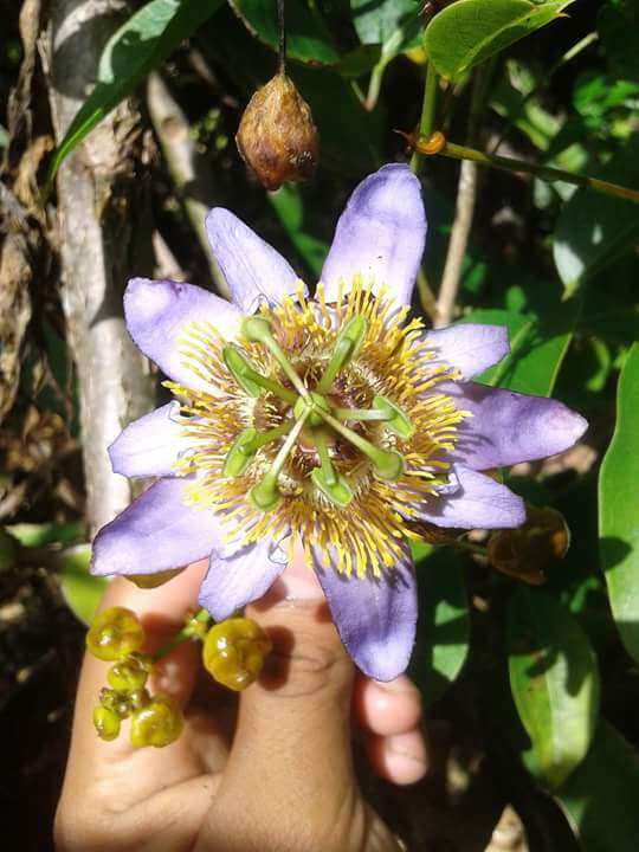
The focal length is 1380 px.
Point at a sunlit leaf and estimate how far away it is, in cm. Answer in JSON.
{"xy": [550, 683], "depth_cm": 28.9}
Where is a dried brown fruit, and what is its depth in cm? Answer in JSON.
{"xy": [278, 134], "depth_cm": 23.5}
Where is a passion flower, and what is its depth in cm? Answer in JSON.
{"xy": [320, 424], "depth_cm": 24.3}
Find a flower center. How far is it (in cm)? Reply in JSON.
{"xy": [318, 426], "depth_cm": 24.5}
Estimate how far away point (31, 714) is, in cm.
38.4
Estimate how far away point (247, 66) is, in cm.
30.3
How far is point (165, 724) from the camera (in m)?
0.253
